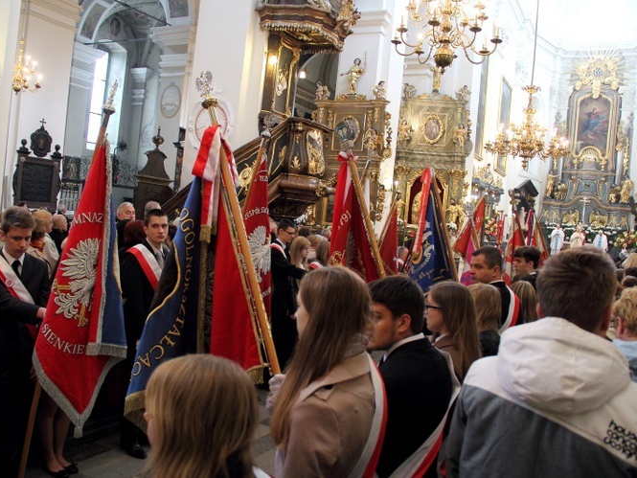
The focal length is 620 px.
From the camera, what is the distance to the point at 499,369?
6.27 feet

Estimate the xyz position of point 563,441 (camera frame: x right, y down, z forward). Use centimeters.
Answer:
(70, 57, 179)

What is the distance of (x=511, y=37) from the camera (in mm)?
30026

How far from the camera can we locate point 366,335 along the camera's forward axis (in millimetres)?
2091

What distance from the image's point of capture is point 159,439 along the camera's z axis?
1.47 metres

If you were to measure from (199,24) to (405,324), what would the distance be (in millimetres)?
11541

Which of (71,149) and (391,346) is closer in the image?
(391,346)

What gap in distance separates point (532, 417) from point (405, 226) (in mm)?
18154

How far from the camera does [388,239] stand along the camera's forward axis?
675 cm

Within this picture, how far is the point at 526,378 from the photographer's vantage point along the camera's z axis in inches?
70.6

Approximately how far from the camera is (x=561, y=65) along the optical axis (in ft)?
122

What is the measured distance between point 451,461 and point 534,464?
1.19 ft

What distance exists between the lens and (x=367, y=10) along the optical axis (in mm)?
16763

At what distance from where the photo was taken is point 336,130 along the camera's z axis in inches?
669

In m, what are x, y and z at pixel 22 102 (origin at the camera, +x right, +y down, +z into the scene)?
(-7.08, -3.28, 14.82)

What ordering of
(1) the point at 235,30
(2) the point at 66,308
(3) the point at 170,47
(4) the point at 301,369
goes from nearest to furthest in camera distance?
(4) the point at 301,369
(2) the point at 66,308
(1) the point at 235,30
(3) the point at 170,47

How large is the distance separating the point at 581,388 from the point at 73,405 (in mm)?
2966

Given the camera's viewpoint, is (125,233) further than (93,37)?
No

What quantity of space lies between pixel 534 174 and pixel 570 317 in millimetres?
36020

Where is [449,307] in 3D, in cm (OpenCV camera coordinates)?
(62, 32, 298)

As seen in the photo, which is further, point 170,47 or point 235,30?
point 170,47

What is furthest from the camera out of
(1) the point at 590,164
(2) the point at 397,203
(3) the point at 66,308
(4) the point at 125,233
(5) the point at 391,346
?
(1) the point at 590,164

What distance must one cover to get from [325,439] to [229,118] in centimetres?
1092
